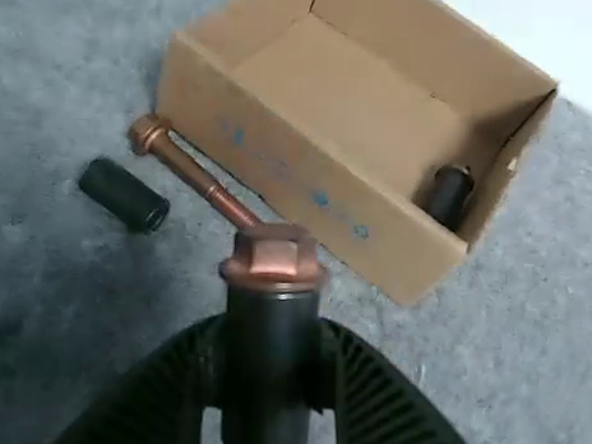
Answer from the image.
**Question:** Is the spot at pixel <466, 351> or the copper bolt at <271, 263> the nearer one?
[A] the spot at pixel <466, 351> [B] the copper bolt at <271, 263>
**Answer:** B

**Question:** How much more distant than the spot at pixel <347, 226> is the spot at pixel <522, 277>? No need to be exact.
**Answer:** 5 cm

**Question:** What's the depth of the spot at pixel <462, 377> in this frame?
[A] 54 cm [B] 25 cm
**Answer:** B

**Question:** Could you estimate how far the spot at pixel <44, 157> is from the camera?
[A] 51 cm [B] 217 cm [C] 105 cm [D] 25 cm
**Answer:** D

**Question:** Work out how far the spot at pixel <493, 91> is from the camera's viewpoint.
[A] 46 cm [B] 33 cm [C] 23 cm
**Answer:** B

